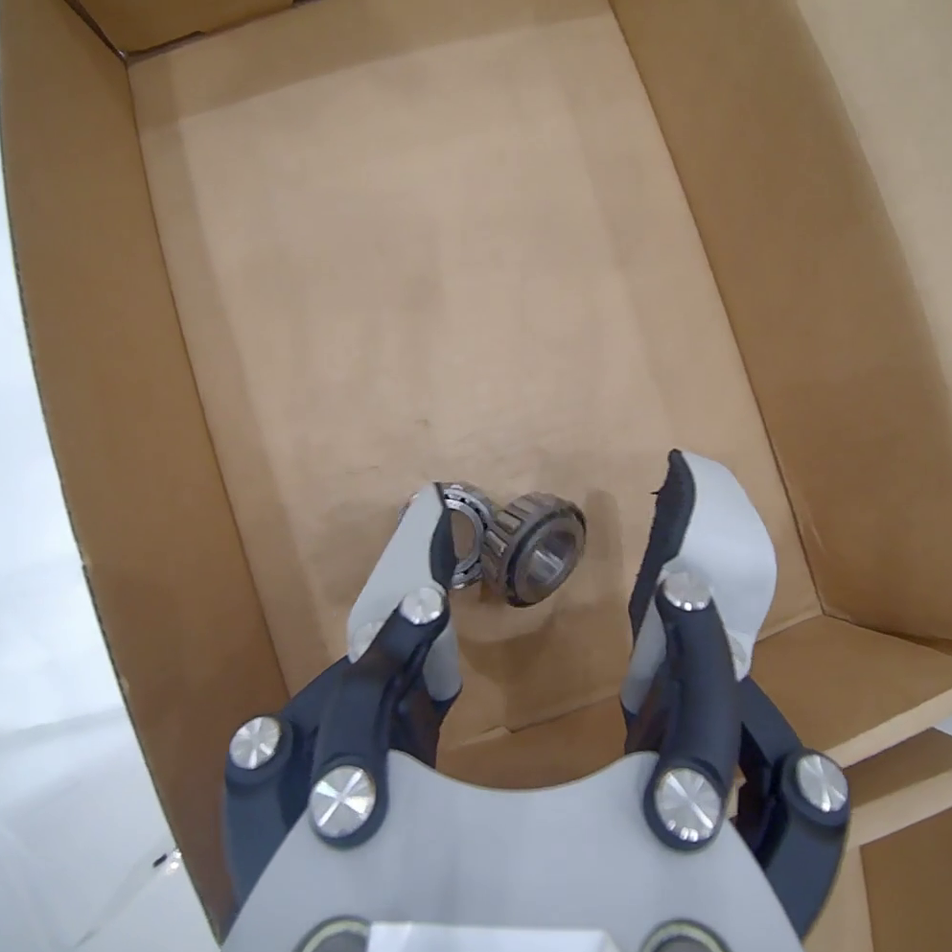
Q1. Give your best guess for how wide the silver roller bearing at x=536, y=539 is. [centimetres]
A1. 3.6 cm, roughly.

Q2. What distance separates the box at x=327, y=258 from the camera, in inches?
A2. 6.5 in.

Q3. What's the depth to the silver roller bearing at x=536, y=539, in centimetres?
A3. Roughly 13.7 cm.

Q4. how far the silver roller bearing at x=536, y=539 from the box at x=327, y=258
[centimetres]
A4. Close to 12.9 cm.

